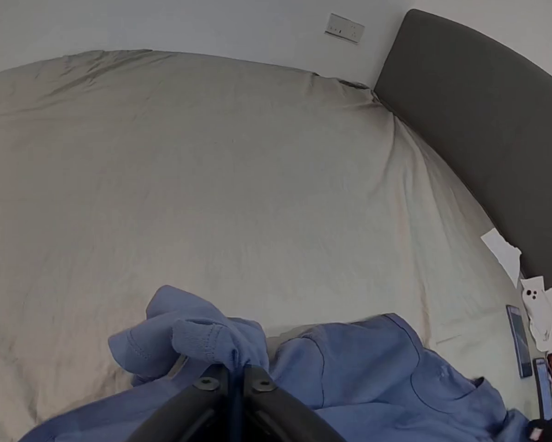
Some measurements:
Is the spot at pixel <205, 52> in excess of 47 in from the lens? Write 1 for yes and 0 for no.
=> 0
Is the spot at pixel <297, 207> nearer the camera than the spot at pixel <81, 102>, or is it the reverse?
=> spot at pixel <297, 207>
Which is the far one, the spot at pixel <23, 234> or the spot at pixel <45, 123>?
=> spot at pixel <45, 123>
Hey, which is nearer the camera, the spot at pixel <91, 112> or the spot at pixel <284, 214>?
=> spot at pixel <284, 214>
